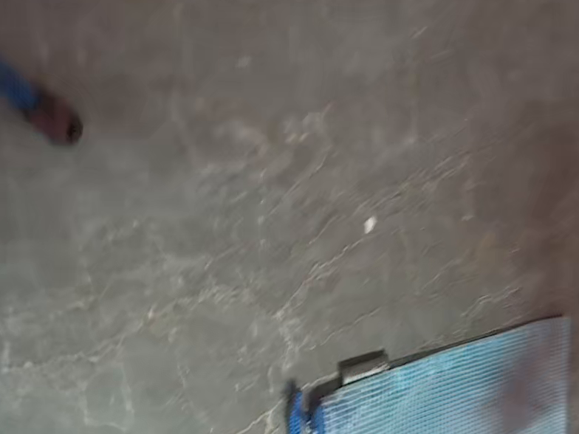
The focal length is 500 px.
Which object, the bare grey stone-patterned table at 210,246 or the spot at pixel 55,107, has more distance to the camera?
=> The more distant is the bare grey stone-patterned table at 210,246.
Pick the farther one: the spot at pixel 340,390 or the spot at pixel 213,387.
=> The spot at pixel 340,390 is further.
In this picture, how far from the camera is the spot at pixel 286,43?
=> Its depth is about 23.7 centimetres.
